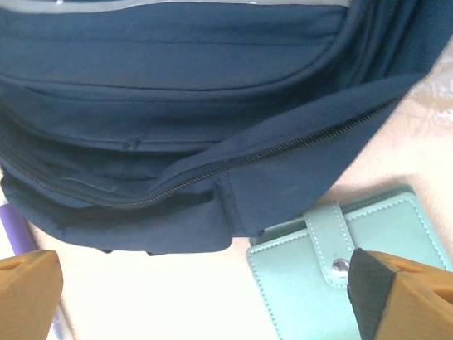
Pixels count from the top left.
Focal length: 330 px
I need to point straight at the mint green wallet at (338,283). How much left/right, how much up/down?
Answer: Right: 7.7 cm and down: 8.3 cm
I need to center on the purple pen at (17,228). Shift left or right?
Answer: Left
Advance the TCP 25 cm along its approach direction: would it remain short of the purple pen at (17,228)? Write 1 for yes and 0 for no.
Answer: 0
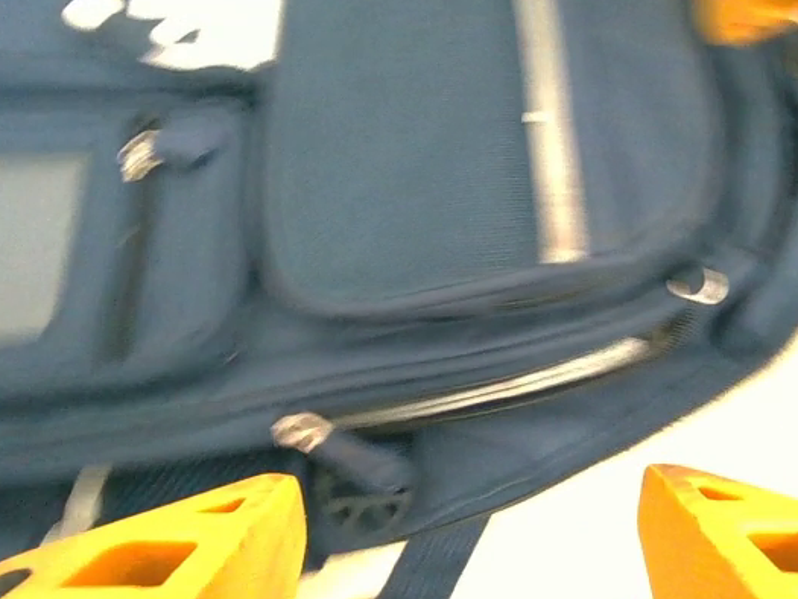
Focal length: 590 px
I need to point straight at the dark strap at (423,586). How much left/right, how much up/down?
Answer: Left: 1.5 cm and down: 12.6 cm
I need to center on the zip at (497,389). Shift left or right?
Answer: Right
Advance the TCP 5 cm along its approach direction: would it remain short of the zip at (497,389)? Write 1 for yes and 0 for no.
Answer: 1
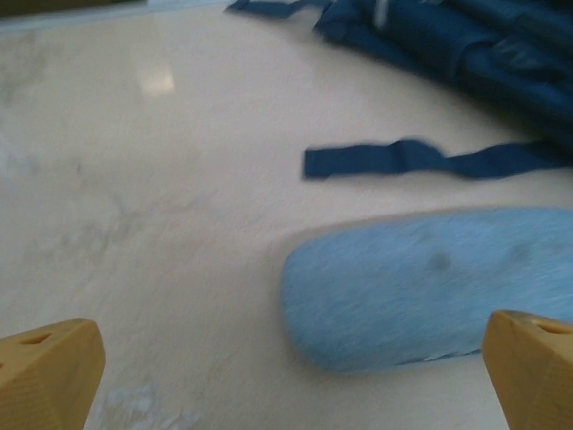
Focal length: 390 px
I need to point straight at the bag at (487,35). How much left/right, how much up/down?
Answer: Right: 12.7 cm and up: 5.4 cm
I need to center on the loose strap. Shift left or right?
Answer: Right
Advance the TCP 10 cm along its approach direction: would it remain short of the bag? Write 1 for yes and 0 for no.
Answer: 1
